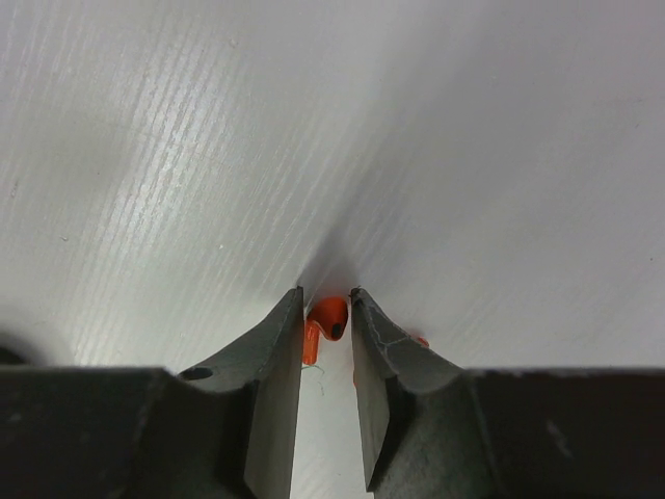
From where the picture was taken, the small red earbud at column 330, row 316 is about 6.0 inches away.
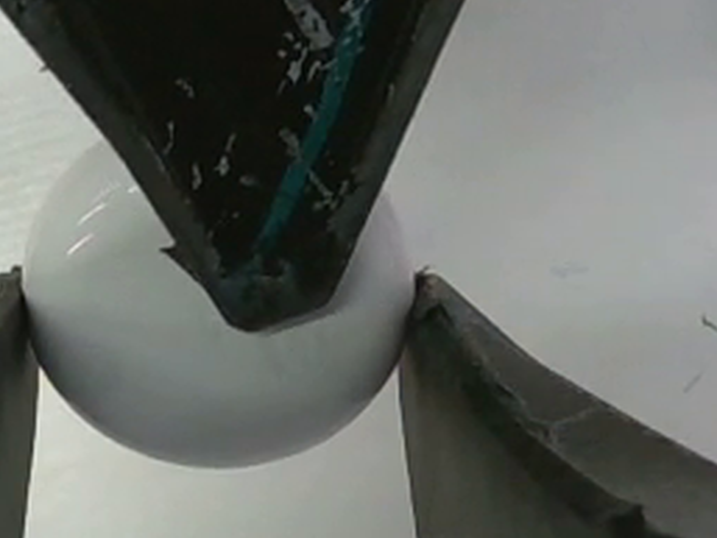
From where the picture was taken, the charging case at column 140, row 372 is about 5.0 inches away.
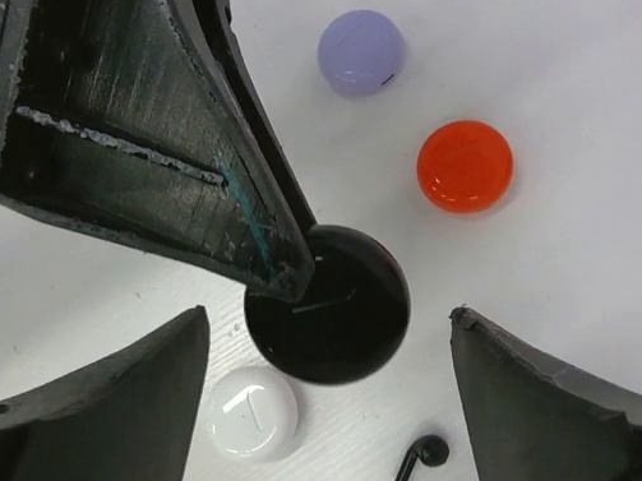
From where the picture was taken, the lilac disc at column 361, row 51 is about 11.0 inches away.
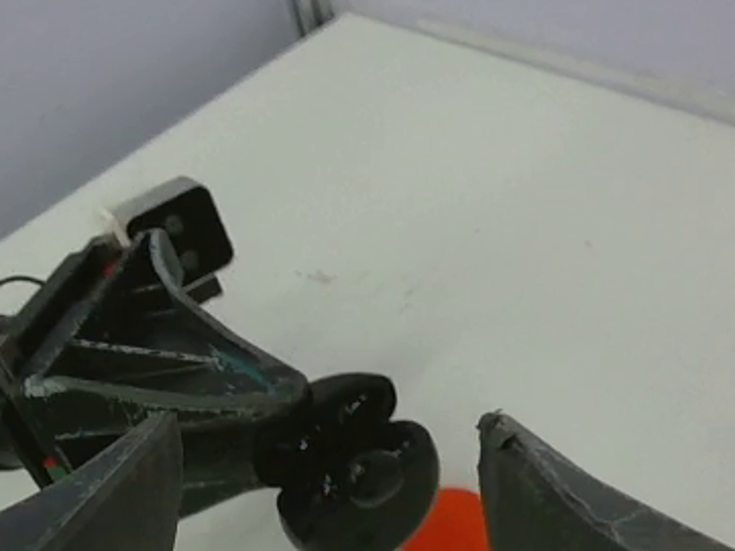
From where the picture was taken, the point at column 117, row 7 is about 27.4 inches away.
